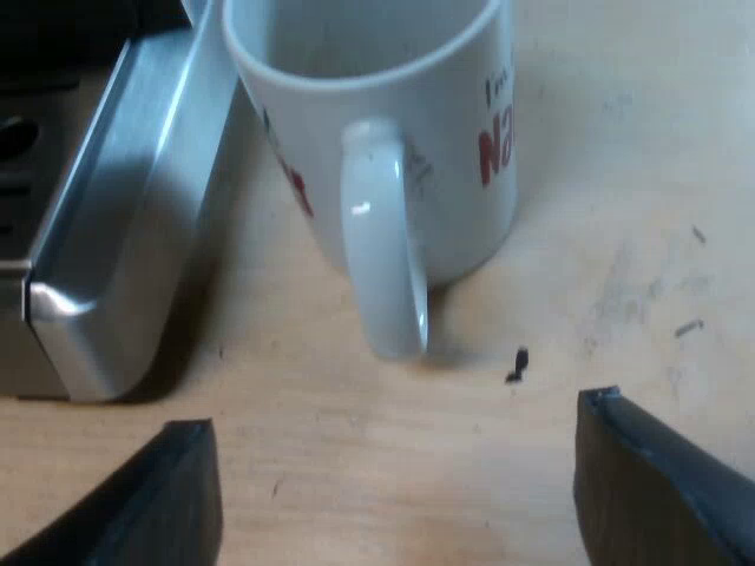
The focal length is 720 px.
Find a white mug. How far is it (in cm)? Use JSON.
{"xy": [381, 97], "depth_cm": 18.4}
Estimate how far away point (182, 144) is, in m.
0.258
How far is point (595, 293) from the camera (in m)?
0.248
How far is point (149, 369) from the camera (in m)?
0.261
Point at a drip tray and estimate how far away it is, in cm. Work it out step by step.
Location: (109, 147)
Endpoints: (117, 57), (117, 396)
Size in pixels = 396 − 57 = 339 px
Physical size ≈ 12.5 cm
Distance = focal length × physical size ÷ size in pixels = 720 × 12.5 ÷ 339 = 26.5 cm
